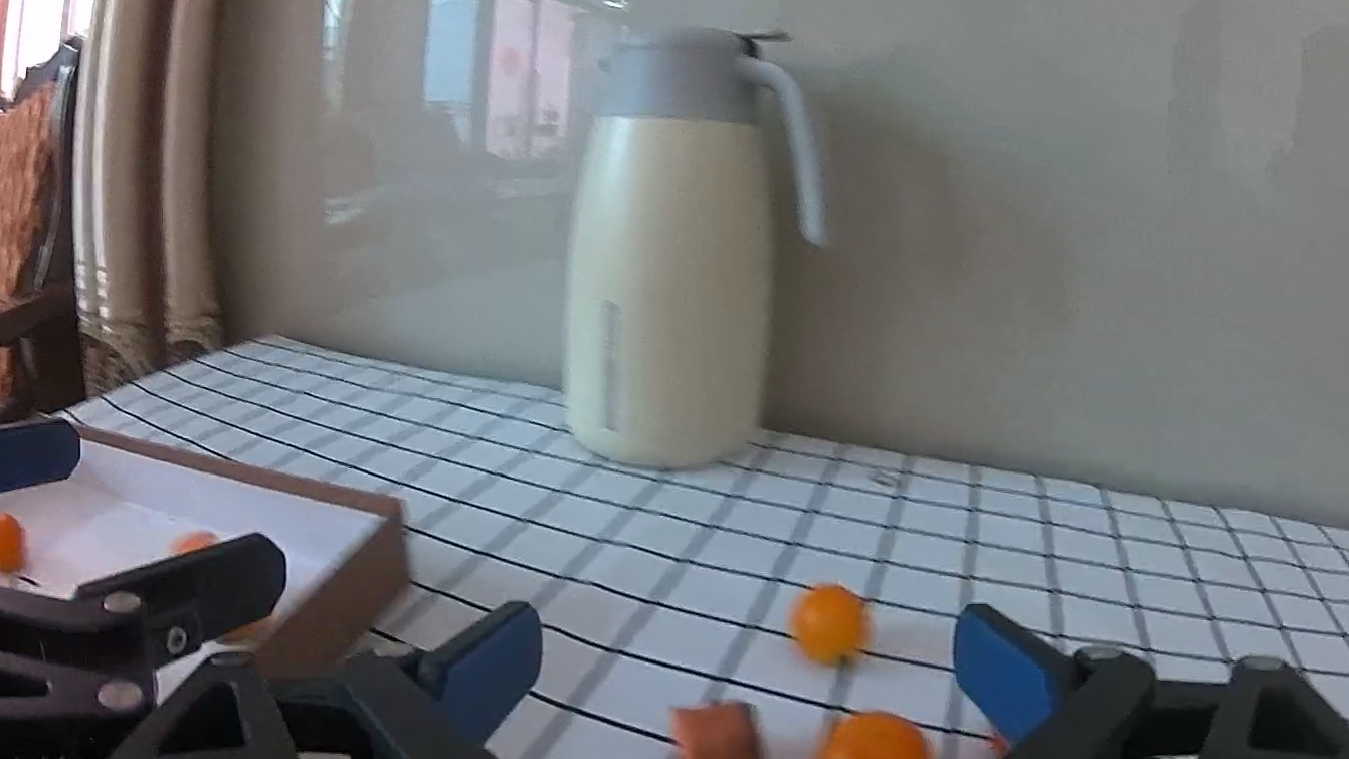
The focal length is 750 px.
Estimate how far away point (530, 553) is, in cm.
37.2
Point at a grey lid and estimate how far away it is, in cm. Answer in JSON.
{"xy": [679, 80], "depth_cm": 39.9}
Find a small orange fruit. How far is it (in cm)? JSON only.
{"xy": [828, 622], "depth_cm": 30.0}
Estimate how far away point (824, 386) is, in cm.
54.7
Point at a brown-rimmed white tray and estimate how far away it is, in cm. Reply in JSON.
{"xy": [364, 562], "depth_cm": 28.3}
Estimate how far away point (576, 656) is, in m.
0.300
